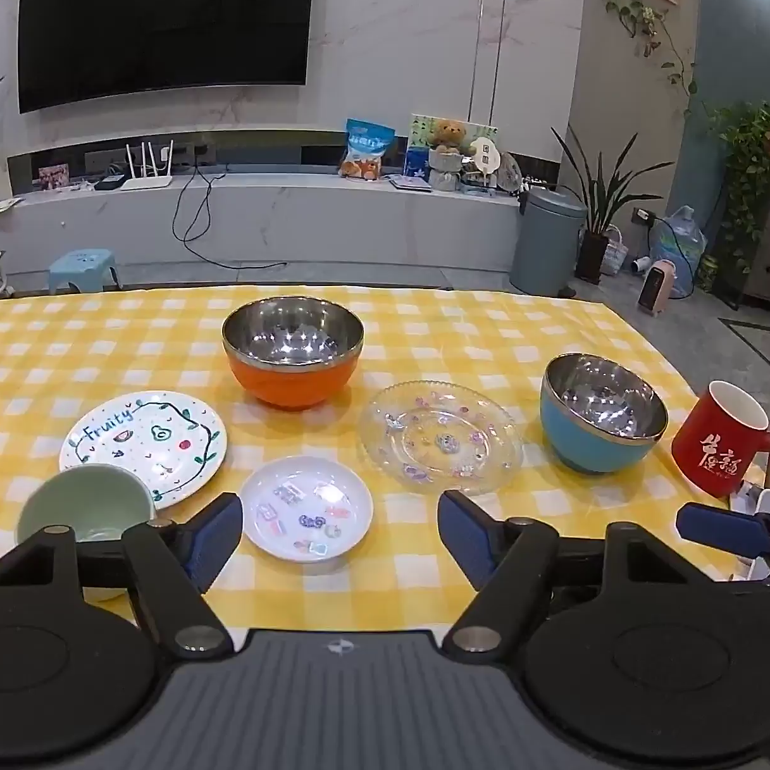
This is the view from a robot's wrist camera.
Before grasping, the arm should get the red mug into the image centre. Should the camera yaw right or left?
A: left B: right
B
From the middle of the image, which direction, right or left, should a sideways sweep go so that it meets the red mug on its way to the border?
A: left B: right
B
